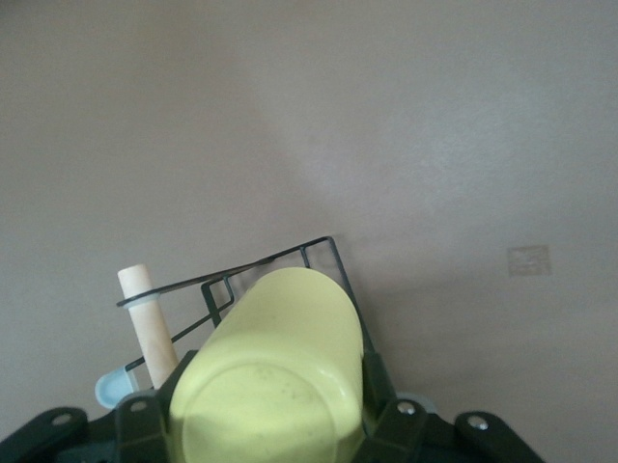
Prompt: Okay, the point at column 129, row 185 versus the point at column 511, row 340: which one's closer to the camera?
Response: The point at column 511, row 340.

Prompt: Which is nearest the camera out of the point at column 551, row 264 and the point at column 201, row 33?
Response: The point at column 551, row 264.

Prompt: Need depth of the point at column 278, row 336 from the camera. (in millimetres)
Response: 106 mm.

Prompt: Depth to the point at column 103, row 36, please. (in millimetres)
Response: 380 mm.

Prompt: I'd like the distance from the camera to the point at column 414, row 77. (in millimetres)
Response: 307 mm.

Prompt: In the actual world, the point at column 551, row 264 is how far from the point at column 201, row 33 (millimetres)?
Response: 367 mm.

